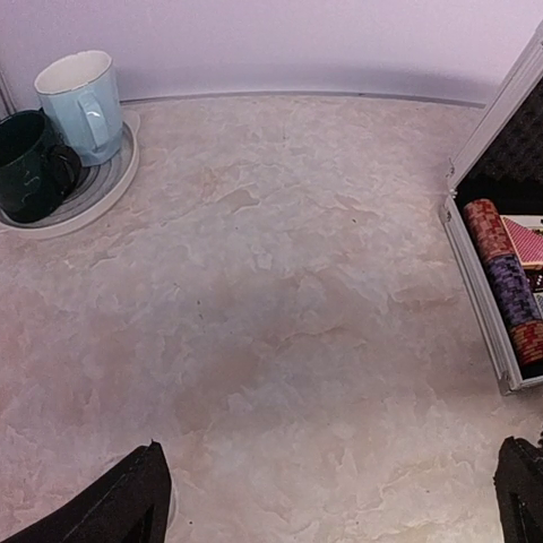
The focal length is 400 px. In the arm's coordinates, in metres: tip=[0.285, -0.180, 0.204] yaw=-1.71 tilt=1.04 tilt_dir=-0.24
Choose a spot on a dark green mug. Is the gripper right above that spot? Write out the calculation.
Dark green mug: at (22, 163)
Where the gripper would land: (285, 492)
Gap right in the picture ≈ -0.255 m
Gap up in the picture ≈ 0.226 m
Picture right, in the arm's axes = (cos(yaw), sin(yaw)) = (cos(-1.71), sin(-1.71)) = (-0.139, -0.990)
Picture up, in the arm's axes = (-sin(yaw), cos(yaw)) = (0.990, -0.139)
Move = gap right × picture right + gap up × picture up = -0.255 × (-0.139, -0.990) + 0.226 × (0.990, -0.139) = (0.259, 0.221) m
Target = tip + move = (0.285, -0.180) + (0.259, 0.221) = (0.544, 0.041) m
Length of the move = √(0.259² + 0.221²) = 0.340 m
Lined up (within 0.02 m)? 0.340 ≥ 0.02, so no
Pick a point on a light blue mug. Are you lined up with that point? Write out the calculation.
Light blue mug: at (77, 89)
Where the gripper would land: (285, 492)
Gap right in the picture ≈ -0.212 m
Gap up in the picture ≈ 0.287 m
Picture right, in the arm's axes = (cos(yaw), sin(yaw)) = (cos(-1.71), sin(-1.71)) = (-0.139, -0.990)
Picture up, in the arm's axes = (-sin(yaw), cos(yaw)) = (0.990, -0.139)
Move = gap right × picture right + gap up × picture up = -0.212 × (-0.139, -0.990) + 0.287 × (0.990, -0.139) = (0.314, 0.170) m
Target = tip + move = (0.285, -0.180) + (0.314, 0.170) = (0.599, -0.010) m
Length of the move = √(0.314² + 0.170²) = 0.357 m
Lined up (within 0.02 m)? 0.357 ≥ 0.02, so no
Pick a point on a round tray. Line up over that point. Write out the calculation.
Round tray: at (104, 183)
Where the gripper would land: (285, 492)
Gap right in the picture ≈ -0.205 m
Gap up in the picture ≈ 0.276 m
Picture right, in the arm's axes = (cos(yaw), sin(yaw)) = (cos(-1.71), sin(-1.71)) = (-0.139, -0.990)
Picture up, in the arm's axes = (-sin(yaw), cos(yaw)) = (0.990, -0.139)
Move = gap right × picture right + gap up × picture up = -0.205 × (-0.139, -0.990) + 0.276 × (0.990, -0.139) = (0.302, 0.165) m
Target = tip + move = (0.285, -0.180) + (0.302, 0.165) = (0.587, -0.015) m
Length of the move = √(0.302² + 0.165²) = 0.344 m
Lined up to begin with (within 0.02 m)? 0.344 ≥ 0.02, so no
